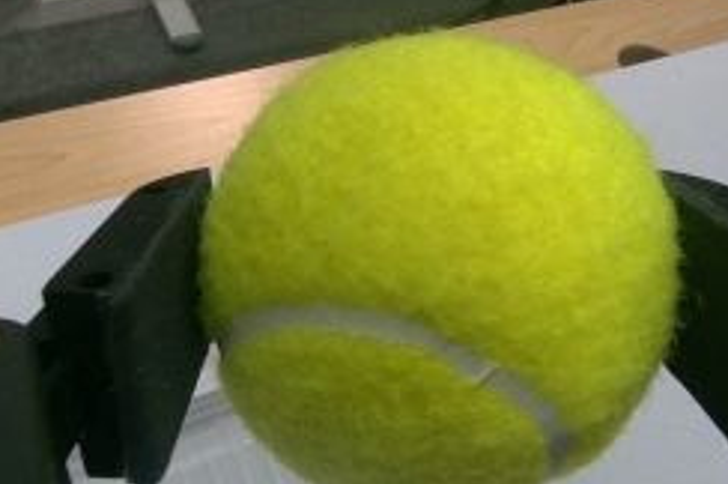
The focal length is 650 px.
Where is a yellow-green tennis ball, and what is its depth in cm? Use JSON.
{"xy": [443, 234], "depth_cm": 6.0}
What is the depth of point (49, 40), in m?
1.45
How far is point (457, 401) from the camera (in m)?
0.06
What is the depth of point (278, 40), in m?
1.57
